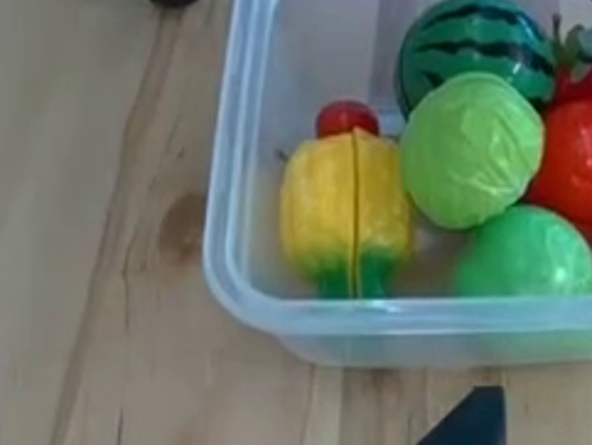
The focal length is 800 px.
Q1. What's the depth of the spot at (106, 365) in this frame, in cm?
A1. around 29.6 cm

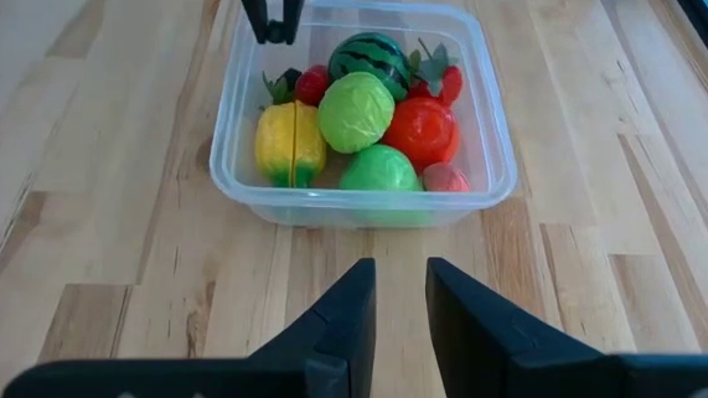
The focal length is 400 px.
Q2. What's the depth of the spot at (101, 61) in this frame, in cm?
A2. around 34.4 cm

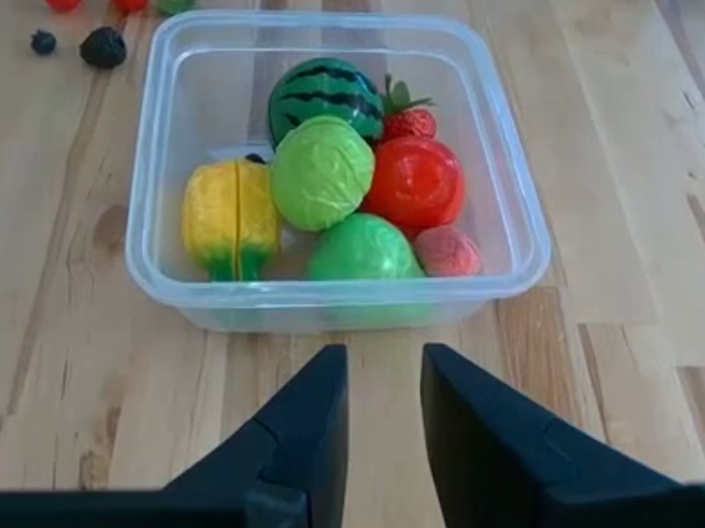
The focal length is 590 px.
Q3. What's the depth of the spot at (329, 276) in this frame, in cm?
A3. around 25.3 cm

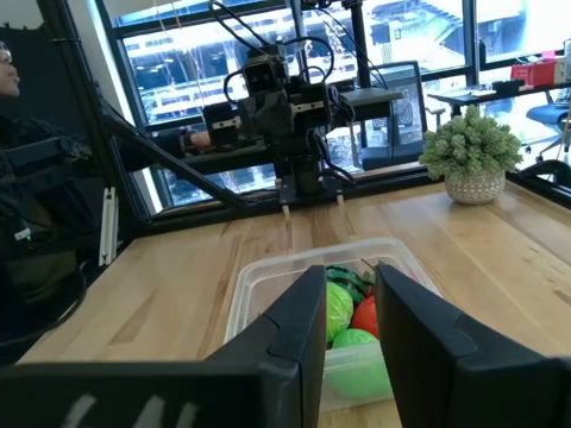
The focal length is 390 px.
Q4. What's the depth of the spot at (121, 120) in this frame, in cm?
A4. around 74.1 cm

